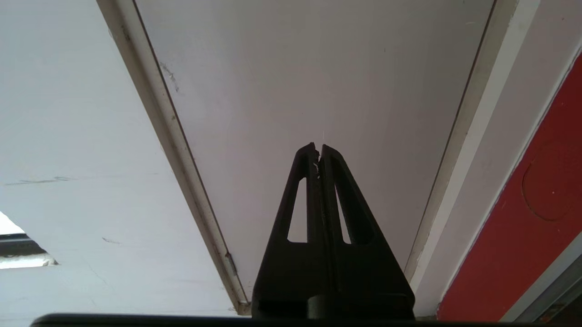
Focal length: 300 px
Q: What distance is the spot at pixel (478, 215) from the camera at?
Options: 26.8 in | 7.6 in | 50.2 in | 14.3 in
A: 26.8 in
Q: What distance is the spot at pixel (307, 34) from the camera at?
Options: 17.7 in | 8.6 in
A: 17.7 in
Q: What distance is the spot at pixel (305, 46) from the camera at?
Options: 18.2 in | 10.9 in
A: 18.2 in
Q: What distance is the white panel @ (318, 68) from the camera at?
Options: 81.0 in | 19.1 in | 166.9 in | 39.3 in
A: 19.1 in
